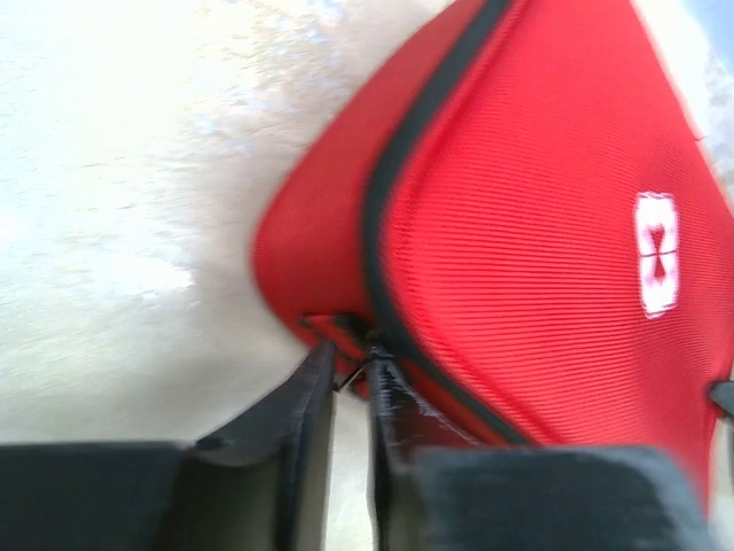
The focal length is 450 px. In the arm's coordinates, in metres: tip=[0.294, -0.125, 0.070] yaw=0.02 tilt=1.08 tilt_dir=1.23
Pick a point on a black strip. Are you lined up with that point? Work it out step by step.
Black strip: pixel (431, 98)
Going straight down, the gripper lands at: (349, 353)
Offset right in the picture ≈ 0.012 m
Offset up in the picture ≈ 0.080 m
Picture right, in the arm's axes = (cos(yaw), sin(yaw)) = (cos(0.02), sin(0.02)) = (1.000, 0.020)
Picture up, in the arm's axes = (-sin(yaw), cos(yaw)) = (-0.020, 1.000)
Move = offset right × picture right + offset up × picture up = 0.012 × (1.000, 0.020) + 0.080 × (-0.020, 1.000) = (0.010, 0.080) m
Goal = tip + move = (0.294, -0.125) + (0.010, 0.080) = (0.304, -0.045) m
Distance to move = √(0.010² + 0.080²) = 0.081 m
Lined up (within 0.02 m)? 0.081 ≥ 0.02, so no
